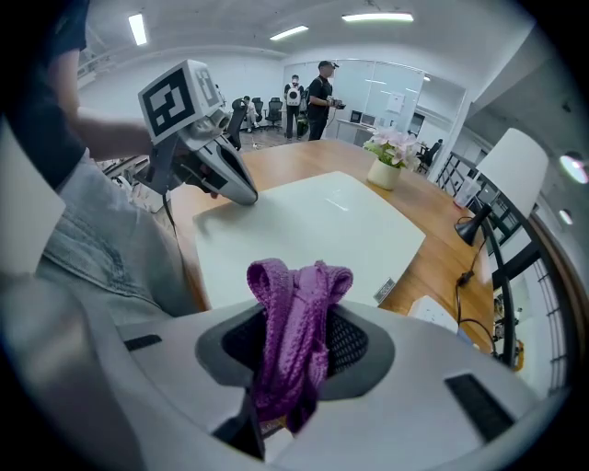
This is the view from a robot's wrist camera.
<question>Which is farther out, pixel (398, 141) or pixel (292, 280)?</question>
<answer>pixel (398, 141)</answer>
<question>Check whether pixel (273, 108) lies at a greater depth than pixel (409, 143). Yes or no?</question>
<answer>Yes</answer>
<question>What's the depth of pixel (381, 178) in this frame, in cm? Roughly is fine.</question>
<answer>40</answer>
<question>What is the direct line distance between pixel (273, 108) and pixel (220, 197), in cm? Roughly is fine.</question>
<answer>541</answer>
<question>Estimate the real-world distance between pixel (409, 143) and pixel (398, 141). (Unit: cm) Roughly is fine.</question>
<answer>3</answer>
